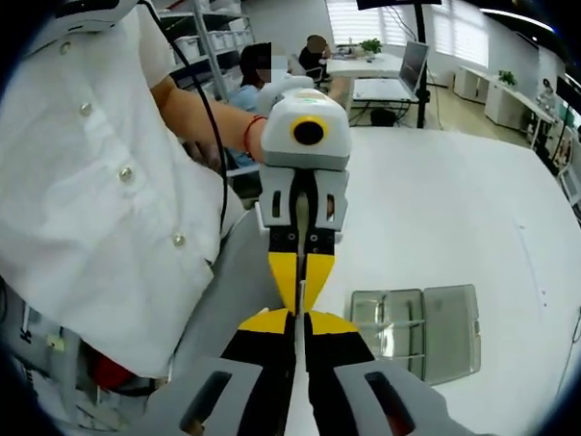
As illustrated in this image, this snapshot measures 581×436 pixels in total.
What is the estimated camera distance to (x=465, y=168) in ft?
1.450

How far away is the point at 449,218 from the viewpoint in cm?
36.2

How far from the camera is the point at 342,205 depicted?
0.545ft

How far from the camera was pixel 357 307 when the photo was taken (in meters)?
0.309

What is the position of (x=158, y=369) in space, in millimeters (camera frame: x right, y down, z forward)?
(-156, 173, 148)

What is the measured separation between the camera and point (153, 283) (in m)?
0.150

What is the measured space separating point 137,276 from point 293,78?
22.4 cm

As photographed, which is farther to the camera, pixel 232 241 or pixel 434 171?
pixel 434 171

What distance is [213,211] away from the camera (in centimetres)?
23.1

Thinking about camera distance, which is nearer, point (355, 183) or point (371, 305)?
point (371, 305)

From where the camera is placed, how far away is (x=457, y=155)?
485 millimetres

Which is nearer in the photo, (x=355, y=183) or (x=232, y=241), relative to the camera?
(x=232, y=241)

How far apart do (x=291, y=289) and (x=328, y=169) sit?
10.9 centimetres

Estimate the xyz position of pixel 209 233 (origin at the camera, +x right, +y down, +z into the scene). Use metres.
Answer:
(-0.092, 0.017, 0.217)

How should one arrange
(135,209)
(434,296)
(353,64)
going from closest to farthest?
(135,209) < (434,296) < (353,64)

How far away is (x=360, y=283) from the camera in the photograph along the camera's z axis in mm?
335

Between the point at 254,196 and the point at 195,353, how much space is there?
99.5cm

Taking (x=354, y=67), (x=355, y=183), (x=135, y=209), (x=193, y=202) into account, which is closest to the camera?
(x=135, y=209)

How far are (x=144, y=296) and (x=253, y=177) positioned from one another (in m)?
0.967

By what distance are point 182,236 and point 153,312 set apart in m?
0.083

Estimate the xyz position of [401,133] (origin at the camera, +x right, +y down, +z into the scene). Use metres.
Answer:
(0.401, -0.310, 0.615)

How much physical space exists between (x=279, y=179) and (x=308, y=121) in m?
0.059

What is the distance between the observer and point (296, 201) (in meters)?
0.184
